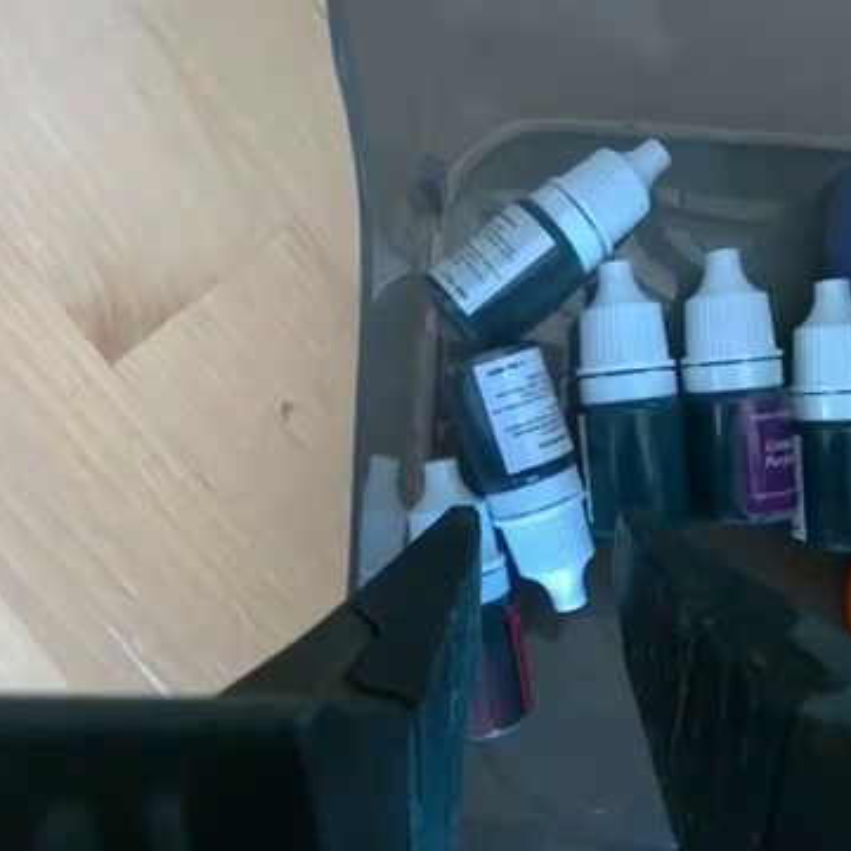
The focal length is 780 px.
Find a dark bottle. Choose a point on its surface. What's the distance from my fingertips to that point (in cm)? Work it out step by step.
Where the fingertips would meet: pixel (555, 554), depth ≈ 10.9 cm
Dark bottle: pixel (516, 270), depth ≈ 12.9 cm
Ahead = object depth - fingertip depth = 12.9 - 10.9 = 2.0 cm
Right of the fingertips ≈ -0.5 cm
Down from the fingertips ≈ -4.4 cm
Straight-line distance = √(ahead² + right² + down²) = √(2.0² + (-0.5)² + (-4.4)²) = 4.9 cm
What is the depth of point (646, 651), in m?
0.091
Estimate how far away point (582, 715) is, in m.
0.152
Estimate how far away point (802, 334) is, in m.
0.133
